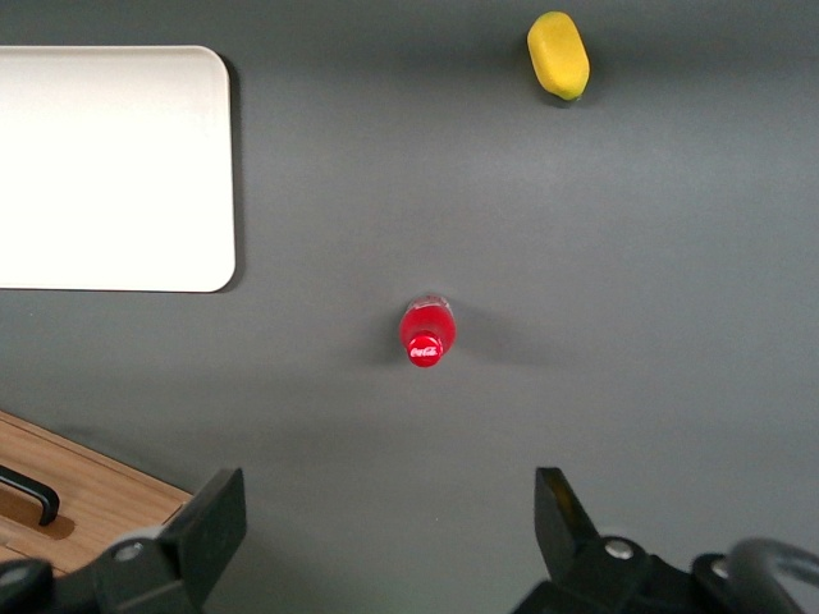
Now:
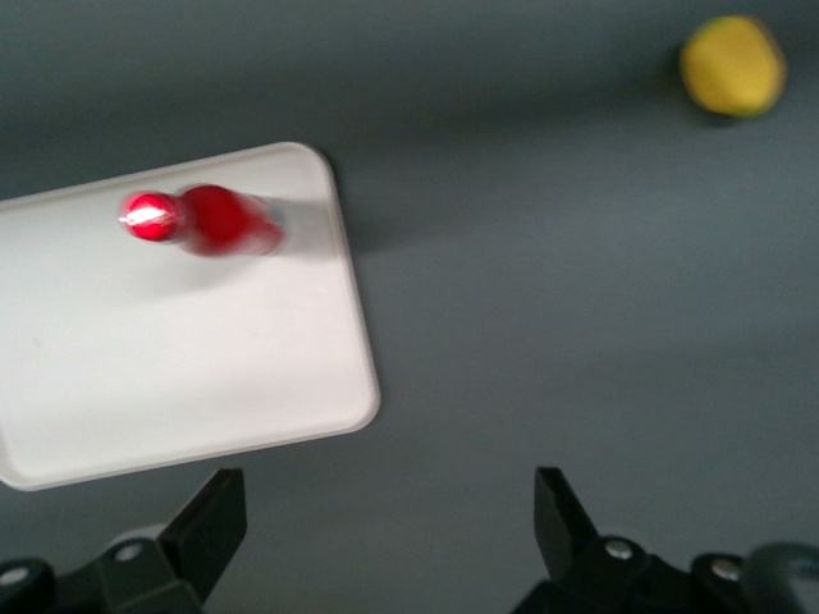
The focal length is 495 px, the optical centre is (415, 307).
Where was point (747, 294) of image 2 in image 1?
[554, 251]
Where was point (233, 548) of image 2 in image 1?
on the gripper
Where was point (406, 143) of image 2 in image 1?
[297, 67]
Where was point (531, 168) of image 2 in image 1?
[394, 107]
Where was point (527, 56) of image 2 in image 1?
[408, 15]
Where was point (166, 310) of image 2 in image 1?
[83, 163]
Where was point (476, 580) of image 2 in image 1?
[291, 441]
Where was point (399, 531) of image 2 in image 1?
[236, 386]
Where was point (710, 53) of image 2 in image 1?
[539, 37]
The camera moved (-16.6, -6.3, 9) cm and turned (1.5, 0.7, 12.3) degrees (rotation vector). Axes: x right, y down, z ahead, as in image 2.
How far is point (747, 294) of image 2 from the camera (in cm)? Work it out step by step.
In image 1: (554, 251)
Lens distortion: small
With the camera's turn undone = (554, 251) rotated by (-1.5, -0.7, -12.3) degrees = (533, 237)
Disparity in x = 533 - 747 = -214 px
Pixels from centre = 533 - 415 = 118 px
Depth = (focal length · move right - pixels from centre · move ahead) / disparity = (495 · (-16.6) - 118 · 9) / (-214) = (-8217 - 1062) / (-214) = -9279 / (-214) = 43.4 cm
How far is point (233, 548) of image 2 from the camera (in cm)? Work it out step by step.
In image 1: it moves with the camera, so can't triangulate
Depth ≈ 13.3 cm
